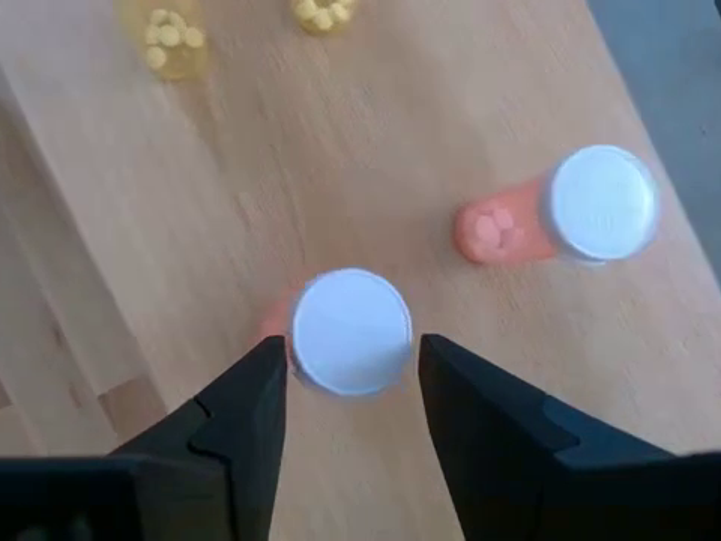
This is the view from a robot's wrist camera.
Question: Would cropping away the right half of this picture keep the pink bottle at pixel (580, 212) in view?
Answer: No

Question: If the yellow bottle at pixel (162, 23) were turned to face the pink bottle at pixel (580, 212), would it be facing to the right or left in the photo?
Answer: Right

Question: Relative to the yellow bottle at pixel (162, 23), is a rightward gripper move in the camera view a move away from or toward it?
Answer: Away from

